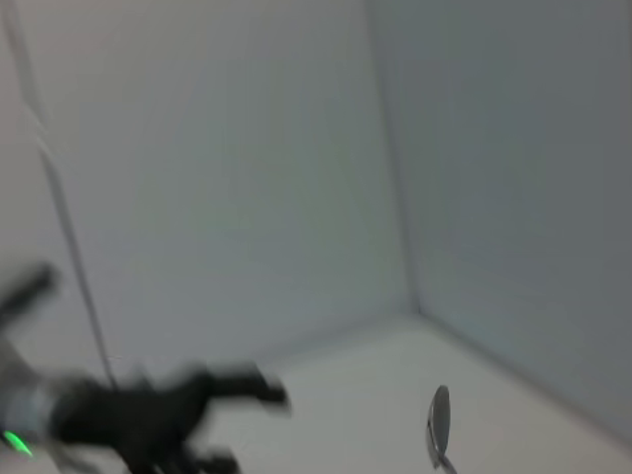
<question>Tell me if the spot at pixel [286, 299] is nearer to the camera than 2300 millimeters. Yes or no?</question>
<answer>Yes.</answer>
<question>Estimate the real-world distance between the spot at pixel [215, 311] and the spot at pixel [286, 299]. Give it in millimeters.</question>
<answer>90 millimeters.</answer>
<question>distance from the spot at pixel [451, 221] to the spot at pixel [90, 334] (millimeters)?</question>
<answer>420 millimeters.</answer>
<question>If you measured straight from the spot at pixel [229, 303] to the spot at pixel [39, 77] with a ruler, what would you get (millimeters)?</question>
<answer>334 millimeters.</answer>
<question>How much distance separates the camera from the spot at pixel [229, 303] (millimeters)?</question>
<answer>957 millimeters.</answer>
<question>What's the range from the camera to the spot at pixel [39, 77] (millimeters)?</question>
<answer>828 millimeters.</answer>
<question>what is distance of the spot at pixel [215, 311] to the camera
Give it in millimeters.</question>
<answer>953 millimeters.</answer>
